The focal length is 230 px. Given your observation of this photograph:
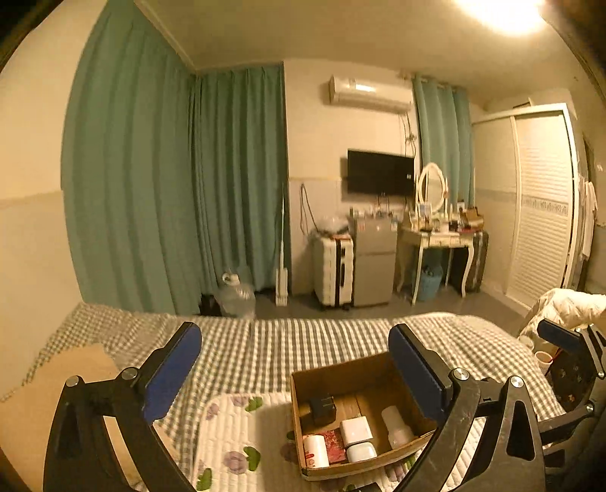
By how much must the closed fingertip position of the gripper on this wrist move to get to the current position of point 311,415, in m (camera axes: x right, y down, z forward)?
(0.032, 0.234, 0.205)

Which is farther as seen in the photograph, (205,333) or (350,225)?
(350,225)

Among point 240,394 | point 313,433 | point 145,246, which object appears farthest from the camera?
point 145,246

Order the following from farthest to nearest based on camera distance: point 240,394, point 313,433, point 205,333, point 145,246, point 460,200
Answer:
point 460,200 → point 145,246 → point 205,333 → point 240,394 → point 313,433

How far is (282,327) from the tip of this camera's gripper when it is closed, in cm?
50.1

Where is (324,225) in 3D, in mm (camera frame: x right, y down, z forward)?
(278, -299, 2047)

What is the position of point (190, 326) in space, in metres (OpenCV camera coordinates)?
(-0.048, 0.032, 0.100)

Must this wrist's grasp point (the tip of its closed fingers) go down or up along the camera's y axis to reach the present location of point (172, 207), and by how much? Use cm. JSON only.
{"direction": "up", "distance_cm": 43.6}

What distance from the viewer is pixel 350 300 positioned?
2016 millimetres

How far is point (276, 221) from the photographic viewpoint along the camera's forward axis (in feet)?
7.355

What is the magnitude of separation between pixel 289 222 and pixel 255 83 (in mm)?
1510

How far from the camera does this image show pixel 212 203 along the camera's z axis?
2139 mm

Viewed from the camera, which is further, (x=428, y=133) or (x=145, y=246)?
(x=428, y=133)

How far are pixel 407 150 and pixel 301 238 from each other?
146.7 centimetres

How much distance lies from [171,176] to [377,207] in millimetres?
1877

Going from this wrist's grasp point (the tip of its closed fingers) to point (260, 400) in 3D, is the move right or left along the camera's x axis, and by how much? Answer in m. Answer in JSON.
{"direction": "left", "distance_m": 0.064}

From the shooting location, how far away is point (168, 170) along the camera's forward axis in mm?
1491

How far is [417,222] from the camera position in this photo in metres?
1.972

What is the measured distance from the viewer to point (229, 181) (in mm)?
2111

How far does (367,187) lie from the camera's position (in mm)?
2074

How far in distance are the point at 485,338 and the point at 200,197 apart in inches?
90.45

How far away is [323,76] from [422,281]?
225.2 centimetres

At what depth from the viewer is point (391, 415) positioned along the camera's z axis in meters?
0.321

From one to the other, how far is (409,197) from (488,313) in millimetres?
1427

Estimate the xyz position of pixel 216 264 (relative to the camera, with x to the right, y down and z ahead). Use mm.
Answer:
(-778, 58, 2303)

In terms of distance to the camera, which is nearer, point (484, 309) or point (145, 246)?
point (145, 246)

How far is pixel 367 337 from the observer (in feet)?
1.834
